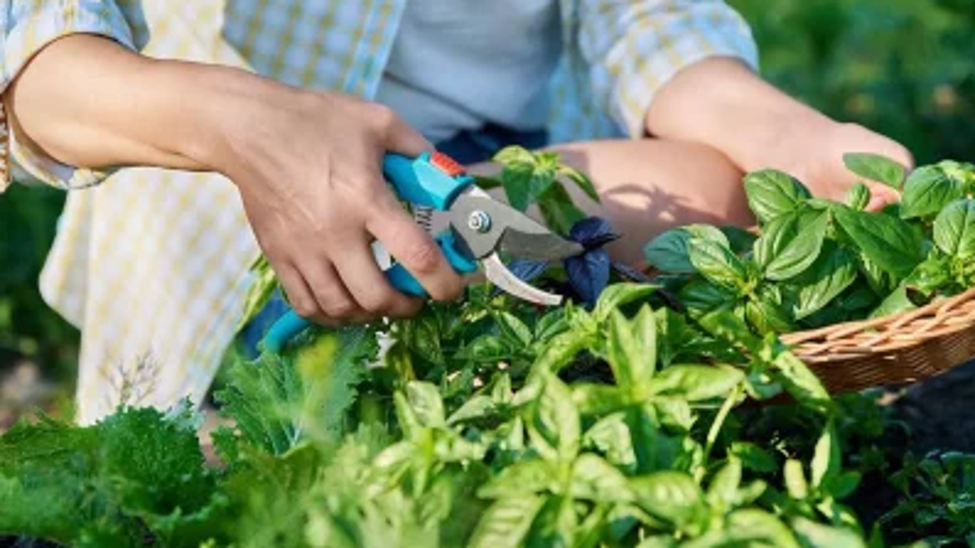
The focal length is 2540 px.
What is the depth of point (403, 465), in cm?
139.1
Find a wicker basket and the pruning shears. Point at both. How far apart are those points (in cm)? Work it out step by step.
Wicker basket: pixel (956, 313), depth ≈ 156.0 cm
Pruning shears: pixel (460, 234), depth ≈ 155.0 cm
Difference across the image ≈ 30.8 cm
Depth difference = 156.0 − 155.0 = 1.0 cm
Distance = √(difference across the image² + depth difference²) = √(30.8² + 1.0²) = 30.8 cm
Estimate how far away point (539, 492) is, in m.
1.40
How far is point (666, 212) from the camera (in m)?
1.92
